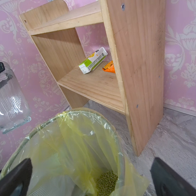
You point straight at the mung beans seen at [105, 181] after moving 1.9 in to the right and 12.2 in down.
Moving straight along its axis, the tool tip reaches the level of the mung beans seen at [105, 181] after 6.7 in.
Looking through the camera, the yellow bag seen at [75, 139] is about 12.6 in away.
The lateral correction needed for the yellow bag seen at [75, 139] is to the left.
